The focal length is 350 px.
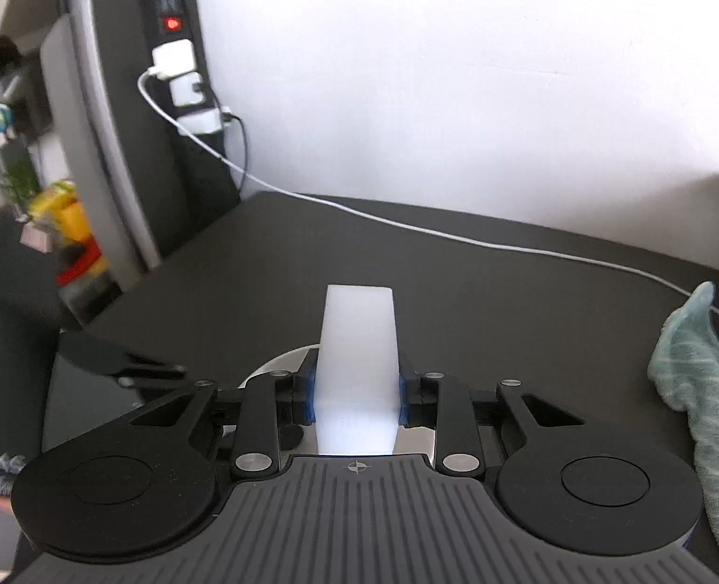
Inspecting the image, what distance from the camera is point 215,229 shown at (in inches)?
19.01

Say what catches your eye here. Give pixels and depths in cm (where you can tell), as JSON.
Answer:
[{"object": "white sponge", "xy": [359, 356], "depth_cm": 11.1}, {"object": "teal cloth", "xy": [693, 361]}]

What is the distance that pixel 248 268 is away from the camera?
1.266ft

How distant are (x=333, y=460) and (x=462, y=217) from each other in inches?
15.42

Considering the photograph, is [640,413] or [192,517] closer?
[192,517]

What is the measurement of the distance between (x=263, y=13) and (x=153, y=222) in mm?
338

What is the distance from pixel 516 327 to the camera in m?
0.26

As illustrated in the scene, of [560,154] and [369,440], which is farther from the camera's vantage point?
[560,154]

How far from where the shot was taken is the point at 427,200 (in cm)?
43.8

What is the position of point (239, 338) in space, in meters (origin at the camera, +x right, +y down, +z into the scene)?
(-0.106, 0.041, 0.297)

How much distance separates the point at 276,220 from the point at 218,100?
0.797 feet

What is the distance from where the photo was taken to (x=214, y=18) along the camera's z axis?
1.248 ft

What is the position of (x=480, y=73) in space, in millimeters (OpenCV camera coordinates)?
(130, -236, 308)

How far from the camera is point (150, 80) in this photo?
0.36m

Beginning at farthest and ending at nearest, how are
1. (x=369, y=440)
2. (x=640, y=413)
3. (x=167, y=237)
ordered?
(x=167, y=237) → (x=640, y=413) → (x=369, y=440)

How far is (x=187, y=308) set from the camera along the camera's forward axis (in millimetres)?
342

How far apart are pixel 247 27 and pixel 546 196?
46.5 cm

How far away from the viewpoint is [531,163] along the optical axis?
0.34 meters
